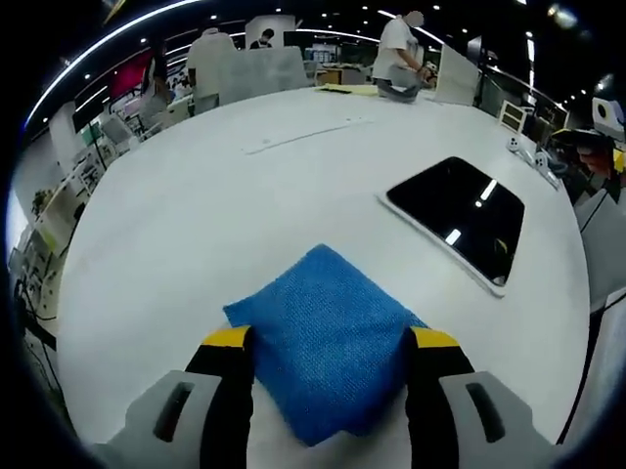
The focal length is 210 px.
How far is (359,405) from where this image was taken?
0.260ft

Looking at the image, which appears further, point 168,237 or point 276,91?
point 276,91

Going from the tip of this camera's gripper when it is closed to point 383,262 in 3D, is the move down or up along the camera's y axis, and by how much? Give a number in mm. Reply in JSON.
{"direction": "up", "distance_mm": 32}

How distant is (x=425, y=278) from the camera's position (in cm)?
15.0

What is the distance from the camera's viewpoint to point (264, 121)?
414mm

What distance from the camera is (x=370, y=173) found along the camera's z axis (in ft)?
0.813

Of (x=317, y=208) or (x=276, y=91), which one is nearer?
(x=317, y=208)

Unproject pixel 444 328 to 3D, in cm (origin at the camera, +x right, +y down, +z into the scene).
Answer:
(8.8, 6.5, 12.2)

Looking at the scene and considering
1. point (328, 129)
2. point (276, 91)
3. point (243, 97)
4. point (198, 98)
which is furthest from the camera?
point (198, 98)

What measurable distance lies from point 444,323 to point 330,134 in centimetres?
33.8

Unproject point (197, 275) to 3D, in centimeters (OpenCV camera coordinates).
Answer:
(-11.0, 3.1, 15.3)

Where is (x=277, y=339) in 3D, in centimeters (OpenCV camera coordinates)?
(-2.7, 5.7, 10.6)

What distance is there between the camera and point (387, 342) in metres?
0.098

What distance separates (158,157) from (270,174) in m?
0.361

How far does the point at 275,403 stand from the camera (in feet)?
0.309

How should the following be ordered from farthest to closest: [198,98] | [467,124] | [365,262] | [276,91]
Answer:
[198,98] > [276,91] > [467,124] > [365,262]

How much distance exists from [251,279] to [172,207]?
0.172 metres

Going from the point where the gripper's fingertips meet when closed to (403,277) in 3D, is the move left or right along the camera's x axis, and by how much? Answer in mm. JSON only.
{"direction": "right", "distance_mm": 65}

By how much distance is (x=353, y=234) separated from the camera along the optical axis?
18.1 centimetres

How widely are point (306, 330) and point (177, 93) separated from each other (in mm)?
5606

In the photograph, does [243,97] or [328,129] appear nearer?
[328,129]

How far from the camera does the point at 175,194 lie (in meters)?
0.235

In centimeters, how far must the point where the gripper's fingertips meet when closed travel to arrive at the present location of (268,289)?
3.8

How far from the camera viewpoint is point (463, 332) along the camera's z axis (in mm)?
117

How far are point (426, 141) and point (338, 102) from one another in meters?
0.347

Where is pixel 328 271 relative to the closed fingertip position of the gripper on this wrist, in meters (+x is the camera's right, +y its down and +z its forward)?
(0.005, -0.030, 0.010)

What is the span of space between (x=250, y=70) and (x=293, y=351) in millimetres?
1037
